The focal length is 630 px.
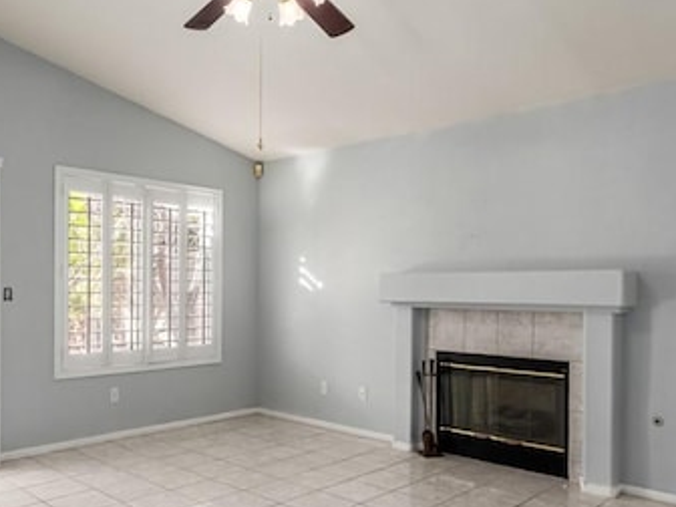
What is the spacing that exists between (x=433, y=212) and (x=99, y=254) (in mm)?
2806

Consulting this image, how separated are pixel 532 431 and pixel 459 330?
90 centimetres

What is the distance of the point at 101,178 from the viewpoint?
203 inches

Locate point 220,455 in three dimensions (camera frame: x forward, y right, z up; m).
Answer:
(4.83, -0.95, -1.62)

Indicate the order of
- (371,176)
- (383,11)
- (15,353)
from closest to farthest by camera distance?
1. (383,11)
2. (15,353)
3. (371,176)

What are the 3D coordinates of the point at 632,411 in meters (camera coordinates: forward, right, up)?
(4.31, 1.90, -1.05)

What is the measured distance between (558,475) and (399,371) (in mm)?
1376

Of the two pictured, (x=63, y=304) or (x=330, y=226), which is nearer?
(x=63, y=304)

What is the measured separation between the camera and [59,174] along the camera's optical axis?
191 inches

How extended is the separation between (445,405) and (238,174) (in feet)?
10.00

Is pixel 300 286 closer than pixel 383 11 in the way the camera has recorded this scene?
No

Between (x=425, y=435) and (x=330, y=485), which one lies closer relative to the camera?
(x=330, y=485)

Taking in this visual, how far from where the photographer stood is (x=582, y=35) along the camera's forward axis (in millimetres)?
3874

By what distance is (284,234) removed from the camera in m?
6.33

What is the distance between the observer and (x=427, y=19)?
3820 mm

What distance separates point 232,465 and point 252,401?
191cm

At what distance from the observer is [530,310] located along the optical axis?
471 cm

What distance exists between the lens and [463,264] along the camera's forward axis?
509 cm

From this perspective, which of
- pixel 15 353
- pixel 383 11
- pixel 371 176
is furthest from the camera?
pixel 371 176

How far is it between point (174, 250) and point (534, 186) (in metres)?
3.12

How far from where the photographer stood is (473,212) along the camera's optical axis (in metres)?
5.06

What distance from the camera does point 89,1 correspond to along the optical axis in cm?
393

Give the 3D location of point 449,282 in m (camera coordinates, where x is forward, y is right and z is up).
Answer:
(4.86, 0.82, -0.23)
